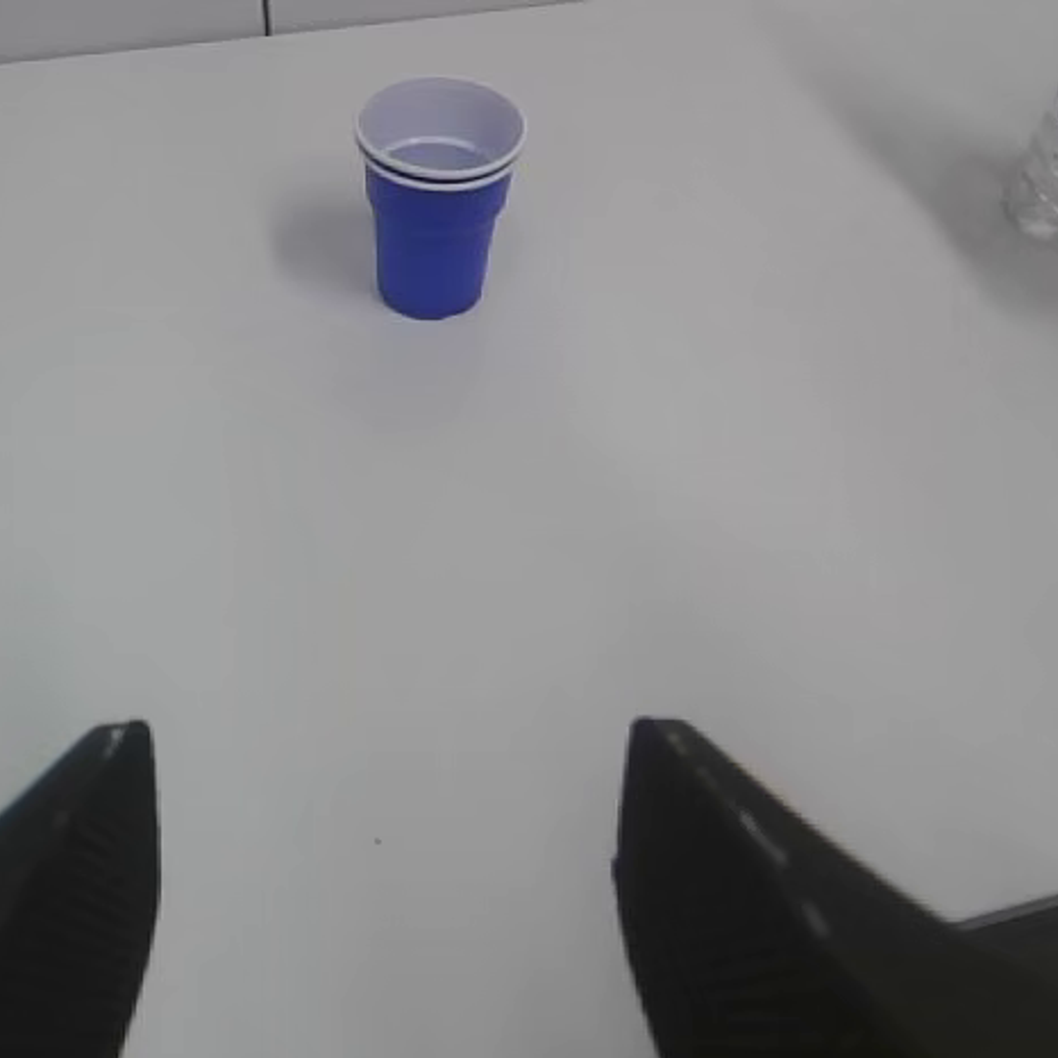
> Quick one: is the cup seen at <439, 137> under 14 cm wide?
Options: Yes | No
Yes
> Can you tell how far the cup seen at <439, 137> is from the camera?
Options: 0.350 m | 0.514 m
0.514 m
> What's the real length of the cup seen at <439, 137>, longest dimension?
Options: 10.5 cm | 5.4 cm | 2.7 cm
10.5 cm
